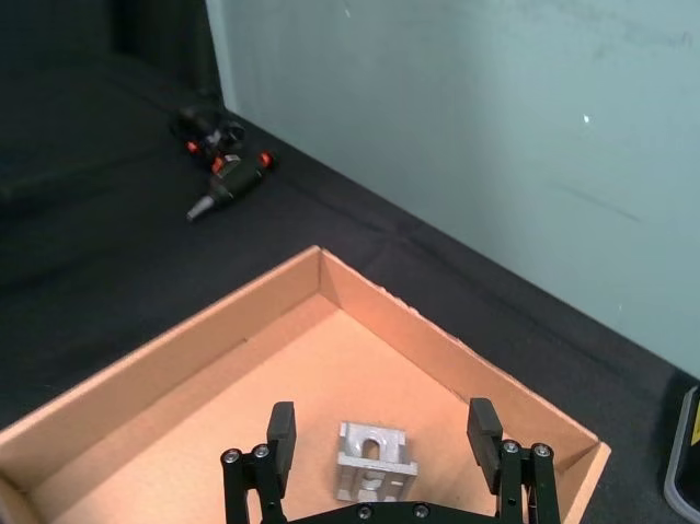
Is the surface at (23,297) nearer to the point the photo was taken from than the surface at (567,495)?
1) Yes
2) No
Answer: 2
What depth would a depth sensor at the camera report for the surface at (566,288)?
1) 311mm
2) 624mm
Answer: 2
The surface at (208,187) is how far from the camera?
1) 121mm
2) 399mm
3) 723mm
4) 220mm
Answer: 2
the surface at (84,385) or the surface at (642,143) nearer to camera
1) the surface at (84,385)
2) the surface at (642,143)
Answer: 1
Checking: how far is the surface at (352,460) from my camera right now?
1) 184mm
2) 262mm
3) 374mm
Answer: 1
